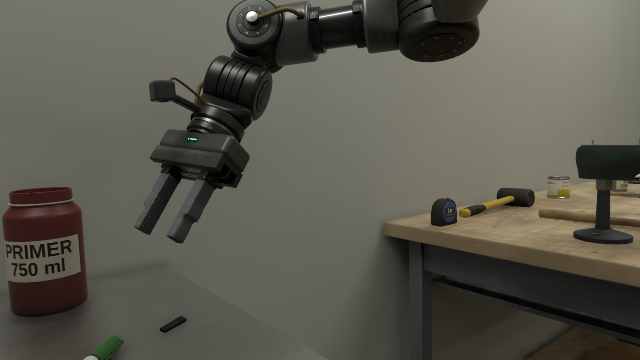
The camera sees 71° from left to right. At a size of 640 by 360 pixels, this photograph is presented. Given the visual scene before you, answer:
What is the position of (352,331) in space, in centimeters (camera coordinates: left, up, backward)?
(-8.5, -39.8, -117.7)

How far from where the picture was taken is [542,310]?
0.996 metres

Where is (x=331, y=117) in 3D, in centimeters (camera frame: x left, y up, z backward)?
(-2.8, 15.2, -109.2)

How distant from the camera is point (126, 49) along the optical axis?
79.1 centimetres

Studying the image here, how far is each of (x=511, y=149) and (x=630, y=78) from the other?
1241 millimetres

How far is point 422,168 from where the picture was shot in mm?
1319

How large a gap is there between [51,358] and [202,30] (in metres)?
0.626

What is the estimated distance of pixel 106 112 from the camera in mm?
776

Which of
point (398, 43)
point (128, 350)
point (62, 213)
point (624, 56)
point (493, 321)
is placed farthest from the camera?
point (624, 56)

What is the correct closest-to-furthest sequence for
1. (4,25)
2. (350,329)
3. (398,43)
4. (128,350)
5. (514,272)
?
1. (128,350)
2. (398,43)
3. (4,25)
4. (514,272)
5. (350,329)

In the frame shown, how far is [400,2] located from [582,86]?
1782 millimetres

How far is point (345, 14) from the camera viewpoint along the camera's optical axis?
569mm

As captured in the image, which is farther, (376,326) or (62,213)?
(376,326)

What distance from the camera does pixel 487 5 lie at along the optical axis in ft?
4.866

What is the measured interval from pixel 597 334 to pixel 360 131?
1.489 meters

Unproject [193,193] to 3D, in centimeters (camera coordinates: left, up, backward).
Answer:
(14.5, -1.5, -51.2)

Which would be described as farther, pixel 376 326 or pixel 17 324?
pixel 376 326

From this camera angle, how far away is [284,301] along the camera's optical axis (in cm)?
103.5

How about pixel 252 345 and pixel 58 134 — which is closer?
pixel 252 345

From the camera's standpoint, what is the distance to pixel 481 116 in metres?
1.497

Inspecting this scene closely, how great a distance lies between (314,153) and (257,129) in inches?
6.47

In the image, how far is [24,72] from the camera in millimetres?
699

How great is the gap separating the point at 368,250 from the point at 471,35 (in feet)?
2.470
